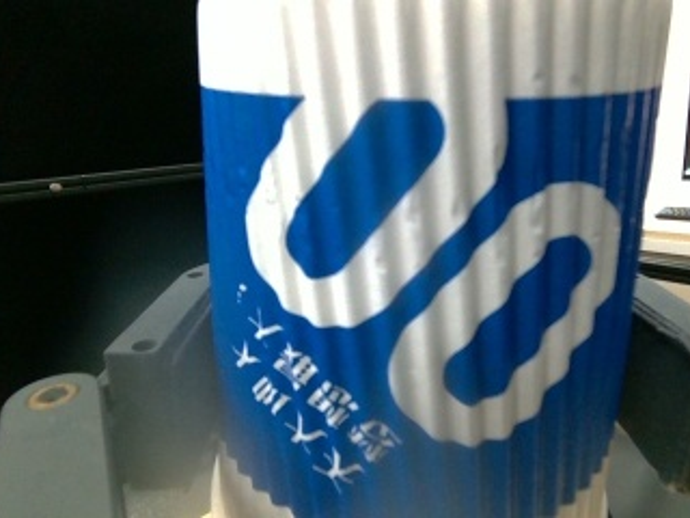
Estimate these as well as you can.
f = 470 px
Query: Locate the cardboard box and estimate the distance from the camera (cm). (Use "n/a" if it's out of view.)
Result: n/a
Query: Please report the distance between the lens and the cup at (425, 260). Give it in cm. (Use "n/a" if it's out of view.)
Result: Close to 5.2 centimetres.
